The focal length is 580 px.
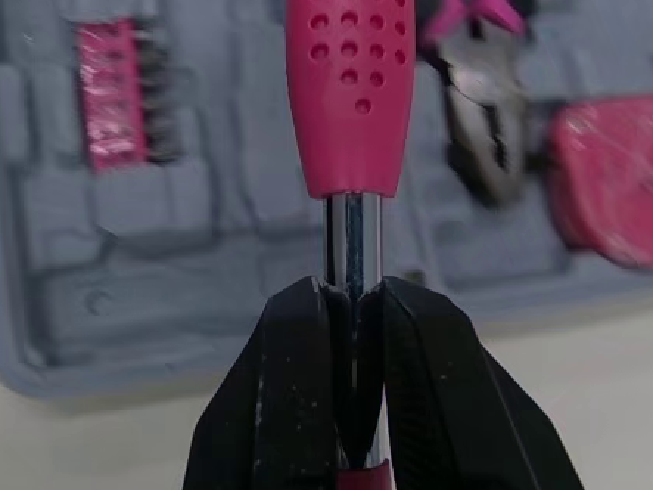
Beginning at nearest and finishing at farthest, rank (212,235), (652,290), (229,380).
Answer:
(229,380)
(212,235)
(652,290)

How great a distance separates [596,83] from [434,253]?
83 millimetres

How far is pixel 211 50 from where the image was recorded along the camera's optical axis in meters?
0.180

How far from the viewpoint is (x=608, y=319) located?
20.0cm

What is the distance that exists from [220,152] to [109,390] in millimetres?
78

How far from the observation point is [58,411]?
171 mm

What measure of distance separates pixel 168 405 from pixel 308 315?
0.114 metres

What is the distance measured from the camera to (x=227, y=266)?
175 millimetres

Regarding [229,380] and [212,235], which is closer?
[229,380]

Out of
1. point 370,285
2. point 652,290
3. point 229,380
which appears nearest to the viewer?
point 229,380

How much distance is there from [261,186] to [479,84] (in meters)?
0.079

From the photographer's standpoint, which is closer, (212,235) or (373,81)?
(373,81)

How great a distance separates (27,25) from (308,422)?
16.8 cm

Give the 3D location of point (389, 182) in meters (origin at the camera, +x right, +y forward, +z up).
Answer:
(0.011, 0.101, 0.011)

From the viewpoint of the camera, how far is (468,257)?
0.614 ft

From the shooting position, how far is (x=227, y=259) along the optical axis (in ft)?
0.577

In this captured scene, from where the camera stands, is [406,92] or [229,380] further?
[406,92]

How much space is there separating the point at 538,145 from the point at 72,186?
0.150 metres

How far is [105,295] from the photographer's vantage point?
0.558 feet

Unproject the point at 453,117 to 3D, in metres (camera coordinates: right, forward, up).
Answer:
(0.041, 0.187, 0.041)

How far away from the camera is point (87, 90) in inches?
6.68

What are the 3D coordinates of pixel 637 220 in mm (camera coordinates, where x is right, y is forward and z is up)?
(101, 188, 8)

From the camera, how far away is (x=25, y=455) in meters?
0.169
